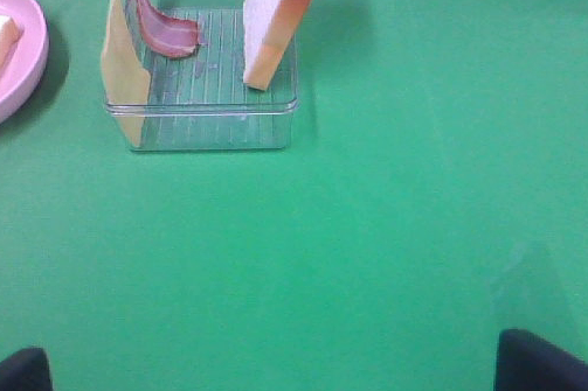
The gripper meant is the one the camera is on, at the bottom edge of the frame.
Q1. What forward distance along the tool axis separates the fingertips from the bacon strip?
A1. 426 mm.

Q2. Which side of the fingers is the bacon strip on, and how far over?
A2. Left 70 mm.

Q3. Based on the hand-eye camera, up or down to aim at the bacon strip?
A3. Up.

